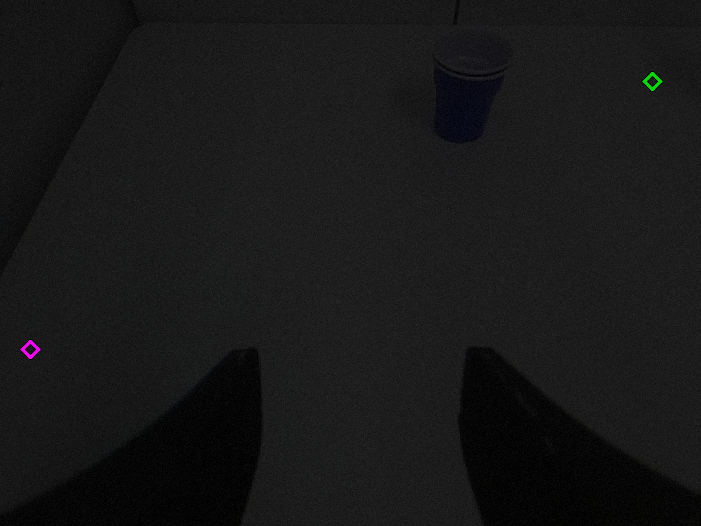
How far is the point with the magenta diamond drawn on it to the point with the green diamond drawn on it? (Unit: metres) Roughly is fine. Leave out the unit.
0.66
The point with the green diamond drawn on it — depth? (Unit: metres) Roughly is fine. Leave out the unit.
0.61
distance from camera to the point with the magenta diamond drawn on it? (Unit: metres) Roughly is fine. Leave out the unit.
0.39
